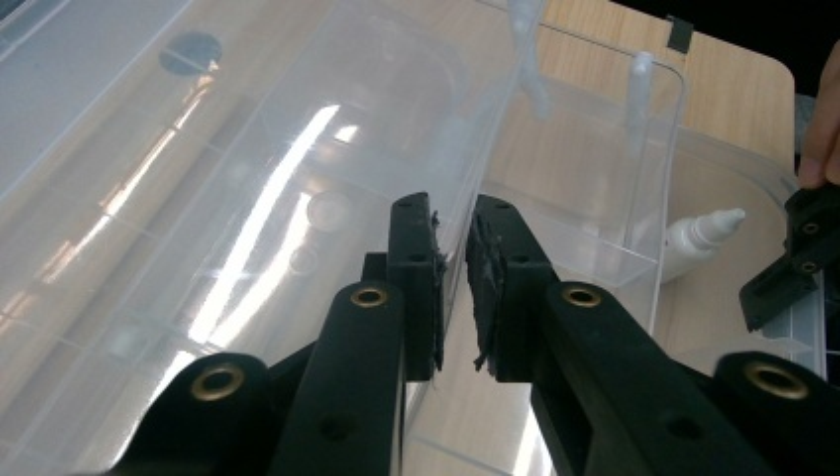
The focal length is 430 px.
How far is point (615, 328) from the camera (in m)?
0.064
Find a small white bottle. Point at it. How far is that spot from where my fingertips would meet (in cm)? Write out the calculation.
Where the fingertips would meet: pixel (456, 266), depth ≈ 11.4 cm
Small white bottle: pixel (696, 233), depth ≈ 26.1 cm
Forward = object depth - fingertip depth = 26.1 - 11.4 = 14.7 cm
Right of the fingertips ≈ 15.9 cm
Down from the fingertips ≈ -1.1 cm
Distance = √(forward² + right² + down²) = √(14.7² + 15.9² + (-1.1)²) = 21.7 cm
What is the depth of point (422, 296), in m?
0.082
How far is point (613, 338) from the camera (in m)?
0.062
